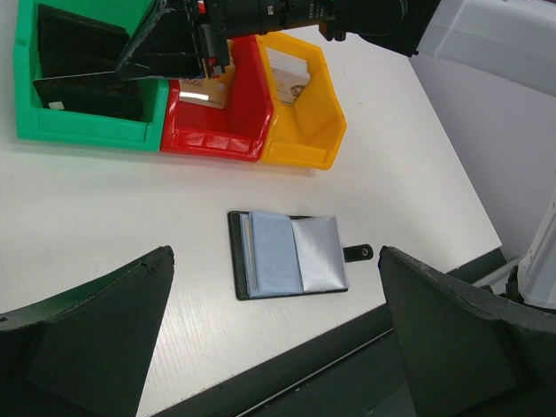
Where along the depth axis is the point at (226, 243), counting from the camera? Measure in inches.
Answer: Roughly 15.5 inches.
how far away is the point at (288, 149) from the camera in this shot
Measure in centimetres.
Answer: Roughly 44.3 centimetres.
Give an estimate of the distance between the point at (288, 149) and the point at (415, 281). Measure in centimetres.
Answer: Roughly 34.8 centimetres.
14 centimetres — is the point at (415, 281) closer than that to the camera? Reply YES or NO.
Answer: YES.
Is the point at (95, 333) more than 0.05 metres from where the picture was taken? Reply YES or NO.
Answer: YES.
